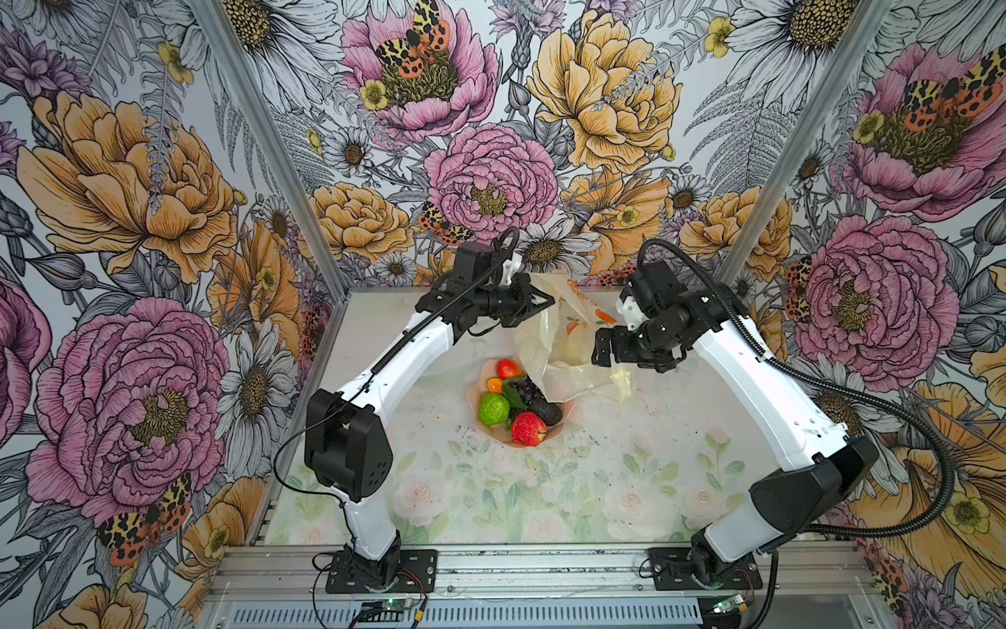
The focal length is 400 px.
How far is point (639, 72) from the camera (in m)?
0.836
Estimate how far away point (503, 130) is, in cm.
92.3
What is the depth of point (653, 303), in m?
0.600
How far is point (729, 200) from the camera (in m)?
1.060
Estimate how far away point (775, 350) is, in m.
1.030
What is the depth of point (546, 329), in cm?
77.6
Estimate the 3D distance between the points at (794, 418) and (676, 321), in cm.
16.7
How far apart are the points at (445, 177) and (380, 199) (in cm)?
19.1
